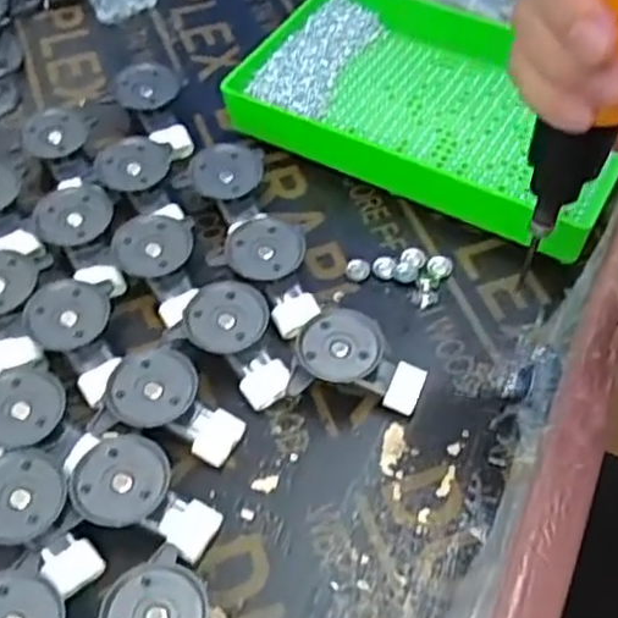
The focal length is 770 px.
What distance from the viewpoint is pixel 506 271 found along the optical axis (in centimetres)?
44.6

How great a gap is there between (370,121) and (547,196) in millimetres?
211

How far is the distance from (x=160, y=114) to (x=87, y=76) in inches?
3.64

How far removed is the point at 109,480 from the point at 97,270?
13.8cm

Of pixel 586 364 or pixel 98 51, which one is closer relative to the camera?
pixel 586 364

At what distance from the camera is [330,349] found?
1.271ft

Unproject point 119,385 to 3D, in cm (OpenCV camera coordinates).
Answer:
(-9.1, 3.8, 37.8)

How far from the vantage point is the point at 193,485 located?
1.225 feet

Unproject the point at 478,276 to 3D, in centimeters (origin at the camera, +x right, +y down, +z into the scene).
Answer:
(10.0, -1.8, 44.5)

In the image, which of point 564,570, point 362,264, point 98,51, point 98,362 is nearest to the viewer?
point 564,570

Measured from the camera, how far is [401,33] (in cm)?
56.5

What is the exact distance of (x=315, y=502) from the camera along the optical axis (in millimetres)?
364

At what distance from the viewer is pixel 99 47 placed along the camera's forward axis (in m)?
0.589

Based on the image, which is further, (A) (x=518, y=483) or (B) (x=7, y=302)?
(B) (x=7, y=302)

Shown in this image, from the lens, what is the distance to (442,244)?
18.22 inches

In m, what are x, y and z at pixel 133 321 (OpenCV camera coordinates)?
(-0.097, 0.009, 0.437)

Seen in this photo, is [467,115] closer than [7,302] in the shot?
No

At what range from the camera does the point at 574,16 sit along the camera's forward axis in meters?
0.253

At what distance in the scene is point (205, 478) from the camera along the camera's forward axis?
0.375 metres

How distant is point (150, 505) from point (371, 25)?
38.6 cm

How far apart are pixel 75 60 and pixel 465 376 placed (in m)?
0.377

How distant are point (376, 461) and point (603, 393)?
0.409 ft

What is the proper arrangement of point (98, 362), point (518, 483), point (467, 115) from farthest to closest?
point (467, 115)
point (98, 362)
point (518, 483)
